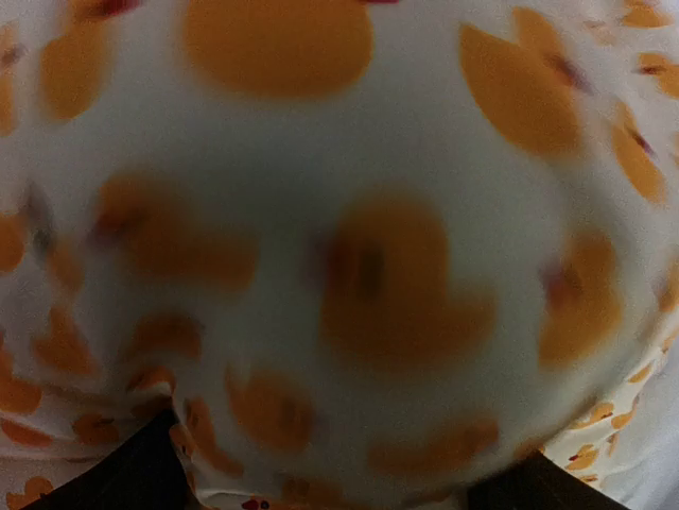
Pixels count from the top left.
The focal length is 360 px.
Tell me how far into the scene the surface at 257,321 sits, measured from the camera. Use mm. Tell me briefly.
97 mm or so.
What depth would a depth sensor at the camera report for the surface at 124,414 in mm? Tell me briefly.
Estimated at 108 mm.
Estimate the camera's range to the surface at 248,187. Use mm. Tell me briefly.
About 91 mm.
